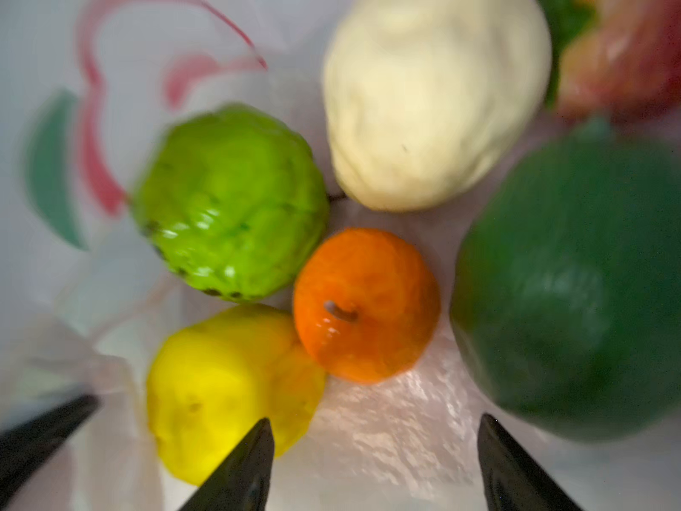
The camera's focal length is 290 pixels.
1. Should the robot shift its gripper right or left to make more space between the gripper and the yellow lemon?
Right
2. Quick one: in the image, is the yellow lemon right of the orange tangerine or left of it?
Left
3. In screen terms, is the orange tangerine up or down from the yellow lemon?
Up
